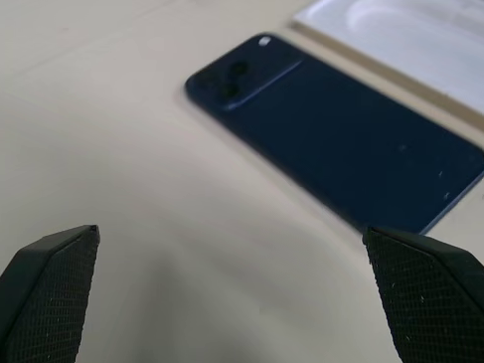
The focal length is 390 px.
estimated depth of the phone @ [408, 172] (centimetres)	18
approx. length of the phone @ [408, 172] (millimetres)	149
